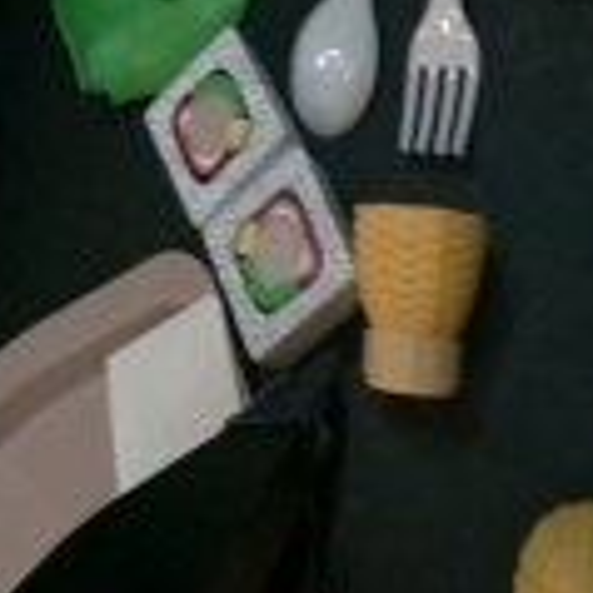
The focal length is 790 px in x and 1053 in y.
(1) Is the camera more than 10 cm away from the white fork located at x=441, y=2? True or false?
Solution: true
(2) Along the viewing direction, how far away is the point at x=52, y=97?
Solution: 31 cm
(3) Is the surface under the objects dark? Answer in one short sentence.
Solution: Yes, the surface is dark.
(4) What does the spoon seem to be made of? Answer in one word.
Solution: Plastic
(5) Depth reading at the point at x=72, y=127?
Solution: 30 cm
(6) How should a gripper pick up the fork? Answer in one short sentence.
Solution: Grip it gently by the handle rather than by its thin tines.
